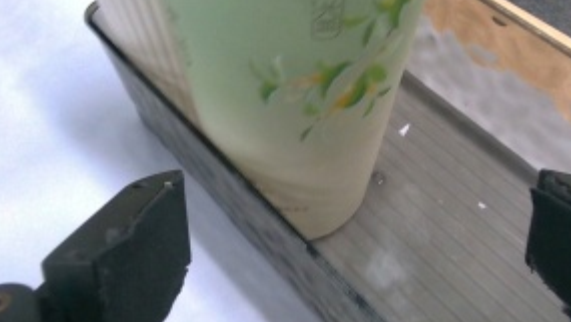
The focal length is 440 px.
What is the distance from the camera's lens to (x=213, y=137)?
0.161 metres

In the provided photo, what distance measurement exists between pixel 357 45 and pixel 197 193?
0.154 meters

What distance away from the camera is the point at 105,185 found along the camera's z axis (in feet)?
0.802

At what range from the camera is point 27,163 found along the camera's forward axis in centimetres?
25.3

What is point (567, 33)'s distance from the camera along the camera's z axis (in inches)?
46.83

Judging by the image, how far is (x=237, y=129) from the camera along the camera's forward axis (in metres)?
0.143

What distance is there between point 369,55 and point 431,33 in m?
0.154

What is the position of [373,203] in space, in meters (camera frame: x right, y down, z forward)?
(0.048, 0.023, 0.232)

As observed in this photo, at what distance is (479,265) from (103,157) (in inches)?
8.34

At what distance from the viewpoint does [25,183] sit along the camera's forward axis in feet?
0.809

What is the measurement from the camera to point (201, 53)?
0.123 m

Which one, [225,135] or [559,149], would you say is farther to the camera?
[559,149]

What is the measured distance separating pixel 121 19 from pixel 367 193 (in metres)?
0.144

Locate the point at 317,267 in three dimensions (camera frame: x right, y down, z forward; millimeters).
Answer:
(11, 35, 142)

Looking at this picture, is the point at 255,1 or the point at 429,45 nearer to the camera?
the point at 255,1

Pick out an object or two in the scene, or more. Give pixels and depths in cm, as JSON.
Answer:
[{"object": "pale green pump bottle", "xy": [317, 69], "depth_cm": 11.2}, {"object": "rectangular metal tray", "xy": [317, 259], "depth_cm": 14.0}]

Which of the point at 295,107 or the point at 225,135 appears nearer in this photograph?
the point at 295,107

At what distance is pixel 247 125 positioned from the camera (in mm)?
139
